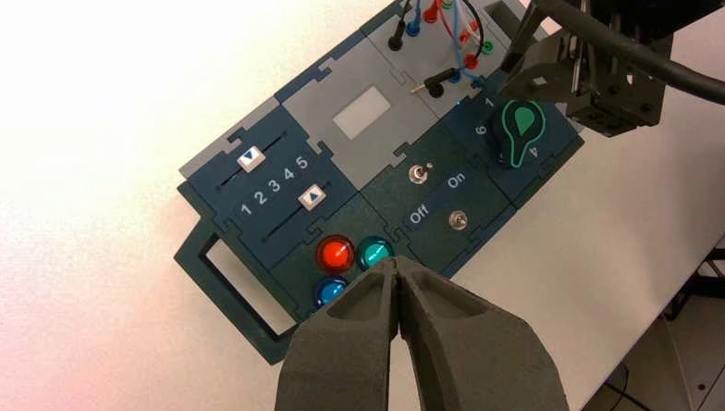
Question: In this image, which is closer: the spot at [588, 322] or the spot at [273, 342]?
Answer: spot at [273, 342]

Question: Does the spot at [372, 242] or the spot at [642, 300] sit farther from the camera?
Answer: spot at [642, 300]

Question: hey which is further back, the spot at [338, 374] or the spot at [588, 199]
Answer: spot at [588, 199]

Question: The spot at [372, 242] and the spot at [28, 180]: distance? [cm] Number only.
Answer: 33.6

